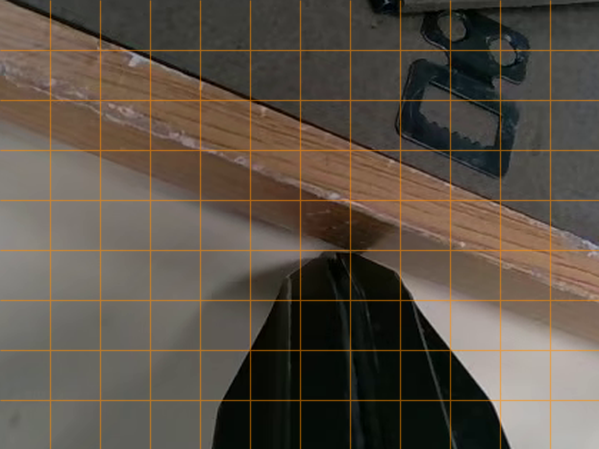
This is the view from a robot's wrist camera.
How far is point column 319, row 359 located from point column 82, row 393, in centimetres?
4.4 centimeters
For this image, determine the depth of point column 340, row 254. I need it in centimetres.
7.7 centimeters
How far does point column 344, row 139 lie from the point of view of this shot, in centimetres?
8.6 centimeters
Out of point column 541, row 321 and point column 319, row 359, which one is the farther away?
point column 541, row 321
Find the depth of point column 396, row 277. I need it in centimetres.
7.4 centimeters
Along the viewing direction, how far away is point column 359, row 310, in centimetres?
7.2 centimeters
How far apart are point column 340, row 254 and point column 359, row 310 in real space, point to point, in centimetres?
0.9 centimeters
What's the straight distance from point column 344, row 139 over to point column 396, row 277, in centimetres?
2.4 centimeters
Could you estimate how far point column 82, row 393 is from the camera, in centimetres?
8.8 centimeters
